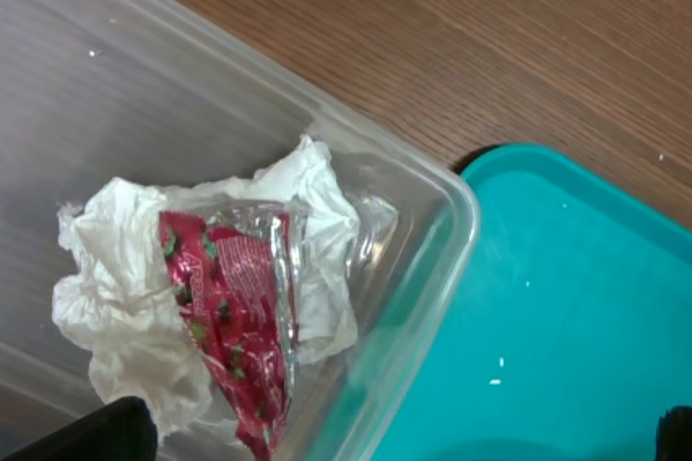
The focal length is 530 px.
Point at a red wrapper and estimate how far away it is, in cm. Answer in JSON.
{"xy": [231, 254], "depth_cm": 23.7}
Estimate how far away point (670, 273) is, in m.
0.342
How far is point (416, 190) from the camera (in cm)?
30.2
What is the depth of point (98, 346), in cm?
24.8
